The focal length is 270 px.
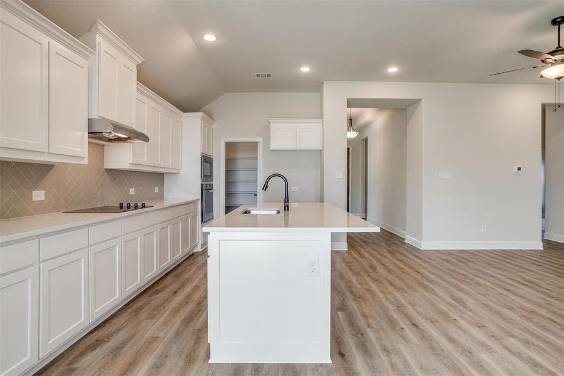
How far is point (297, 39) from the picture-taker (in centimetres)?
337

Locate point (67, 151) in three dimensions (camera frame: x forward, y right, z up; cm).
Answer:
(211, -164, 28)

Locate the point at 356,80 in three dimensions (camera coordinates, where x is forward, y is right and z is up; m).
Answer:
(4.72, 1.28, 1.84)

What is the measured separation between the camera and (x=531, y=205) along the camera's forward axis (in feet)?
15.7

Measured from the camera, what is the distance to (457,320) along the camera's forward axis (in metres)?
2.35

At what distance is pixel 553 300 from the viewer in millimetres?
2734

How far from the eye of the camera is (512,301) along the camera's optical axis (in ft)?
8.95

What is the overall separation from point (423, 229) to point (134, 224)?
4.43m

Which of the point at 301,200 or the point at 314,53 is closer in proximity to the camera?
the point at 314,53

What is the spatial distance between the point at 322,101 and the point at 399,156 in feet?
7.14

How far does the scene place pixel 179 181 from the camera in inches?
180

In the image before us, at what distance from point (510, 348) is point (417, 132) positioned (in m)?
3.78

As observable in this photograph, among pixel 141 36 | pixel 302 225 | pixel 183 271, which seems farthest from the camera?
pixel 183 271

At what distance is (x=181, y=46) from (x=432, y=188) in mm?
4452

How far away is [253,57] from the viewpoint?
3.88m

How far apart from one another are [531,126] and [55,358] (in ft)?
22.7

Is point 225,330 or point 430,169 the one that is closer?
point 225,330

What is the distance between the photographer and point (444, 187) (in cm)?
477

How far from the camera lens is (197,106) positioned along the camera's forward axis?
5.27 m

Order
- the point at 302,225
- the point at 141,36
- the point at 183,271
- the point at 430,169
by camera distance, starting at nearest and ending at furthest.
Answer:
1. the point at 302,225
2. the point at 141,36
3. the point at 183,271
4. the point at 430,169

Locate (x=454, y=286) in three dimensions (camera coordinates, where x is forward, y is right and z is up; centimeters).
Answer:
(311, 195, -112)

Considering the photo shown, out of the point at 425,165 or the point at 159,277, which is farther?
the point at 425,165

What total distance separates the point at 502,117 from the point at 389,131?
213 cm
